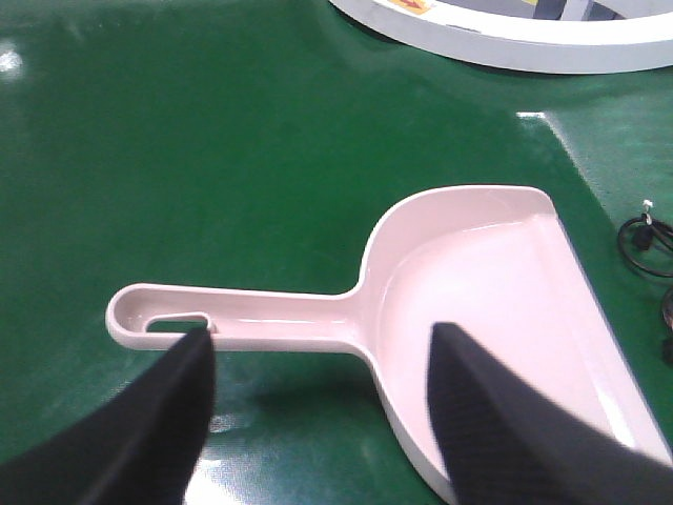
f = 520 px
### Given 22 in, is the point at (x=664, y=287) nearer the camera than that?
yes

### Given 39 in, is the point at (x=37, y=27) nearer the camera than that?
yes

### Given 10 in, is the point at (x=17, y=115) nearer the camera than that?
no

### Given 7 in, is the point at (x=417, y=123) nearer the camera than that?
no

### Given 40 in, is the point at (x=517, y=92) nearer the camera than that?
yes

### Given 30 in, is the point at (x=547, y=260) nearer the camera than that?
yes

